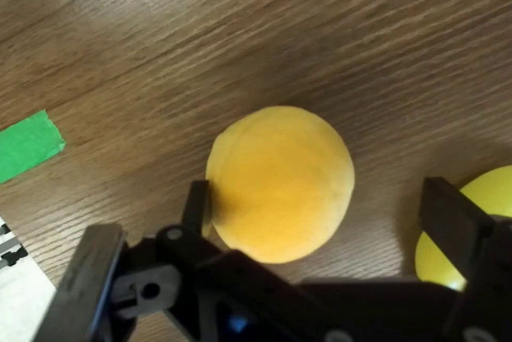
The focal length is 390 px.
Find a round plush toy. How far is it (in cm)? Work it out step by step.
Position in the image: (279, 171)
Edge pixels: (270, 107), (292, 259)
Size in the image = √((292 − 270)² + (259 − 107)²) = 154 px
True size ≈ 6.6 cm
Depth = focal length × true size / size in the image = 390 × 6.6 / 154 = 16.7 cm
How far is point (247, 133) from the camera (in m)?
0.161
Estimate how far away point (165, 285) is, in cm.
11.4
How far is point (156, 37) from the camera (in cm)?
19.5
